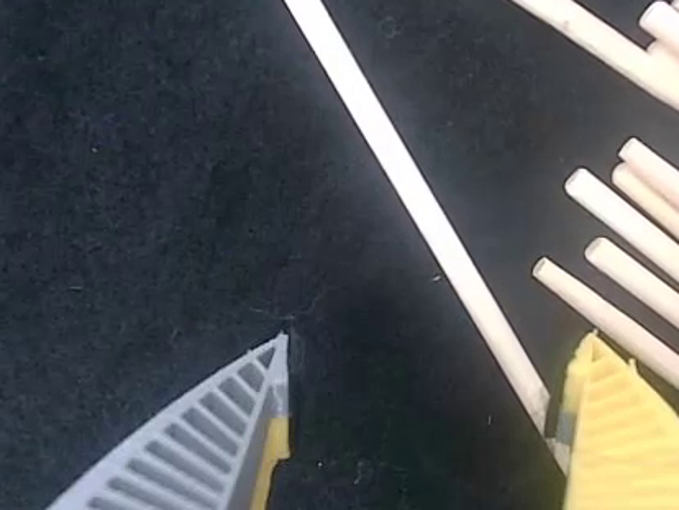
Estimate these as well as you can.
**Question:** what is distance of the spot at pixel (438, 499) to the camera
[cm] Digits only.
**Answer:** 14.8

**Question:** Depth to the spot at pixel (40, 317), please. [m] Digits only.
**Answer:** 0.147

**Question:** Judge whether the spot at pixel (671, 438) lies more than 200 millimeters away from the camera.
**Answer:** No

